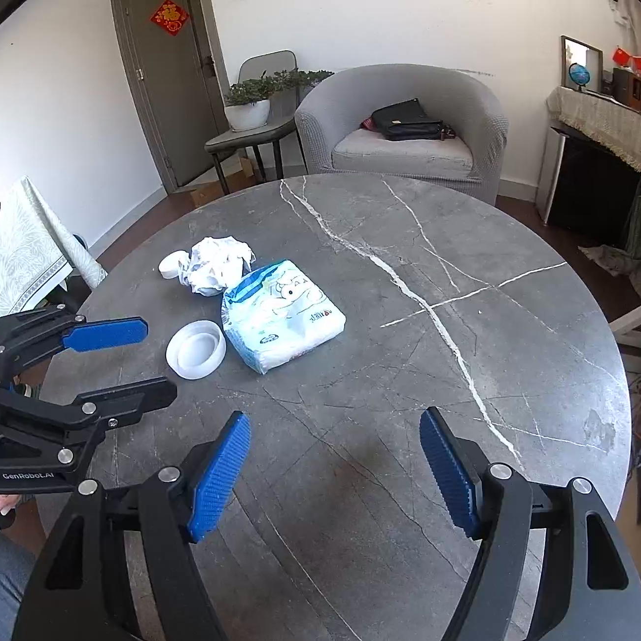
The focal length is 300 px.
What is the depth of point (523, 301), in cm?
17.9
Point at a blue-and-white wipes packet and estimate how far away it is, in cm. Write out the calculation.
Location: (275, 314)
Endpoints: (230, 339), (319, 289)
Apparent size = √((319 − 230)² + (339 − 289)²) = 102 px
Physical size ≈ 6.1 cm
Distance from the camera = focal length × physical size ÷ apparent size = 300 × 6.1 ÷ 102 = 17.9 cm
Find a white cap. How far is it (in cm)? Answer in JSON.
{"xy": [196, 348], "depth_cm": 18.4}
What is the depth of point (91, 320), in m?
0.231
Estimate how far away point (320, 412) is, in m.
0.149
